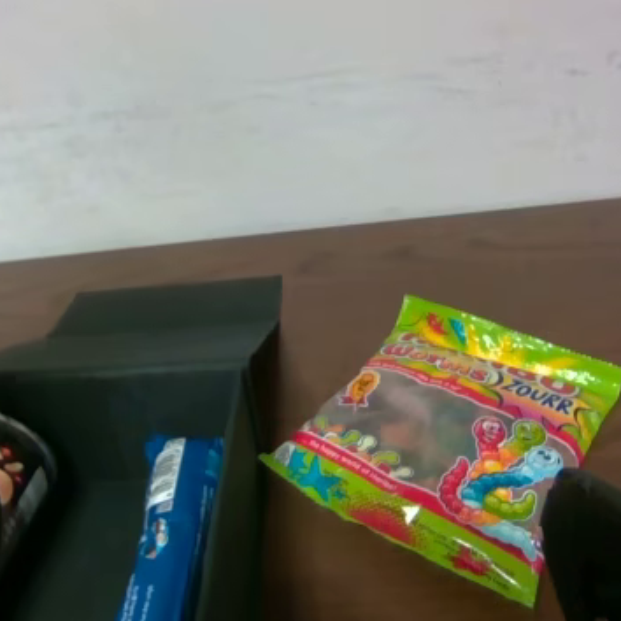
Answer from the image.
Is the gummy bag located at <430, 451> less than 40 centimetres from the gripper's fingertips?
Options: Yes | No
Yes
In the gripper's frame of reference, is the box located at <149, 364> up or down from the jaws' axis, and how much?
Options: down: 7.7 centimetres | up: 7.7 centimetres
down: 7.7 centimetres
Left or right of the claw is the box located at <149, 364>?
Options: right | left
left
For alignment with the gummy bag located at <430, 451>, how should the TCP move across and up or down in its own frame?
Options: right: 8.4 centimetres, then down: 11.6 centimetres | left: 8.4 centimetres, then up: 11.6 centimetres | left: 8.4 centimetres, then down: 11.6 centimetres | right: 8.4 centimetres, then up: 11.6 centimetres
right: 8.4 centimetres, then down: 11.6 centimetres
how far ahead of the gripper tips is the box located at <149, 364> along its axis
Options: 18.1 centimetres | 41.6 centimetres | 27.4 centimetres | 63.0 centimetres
18.1 centimetres
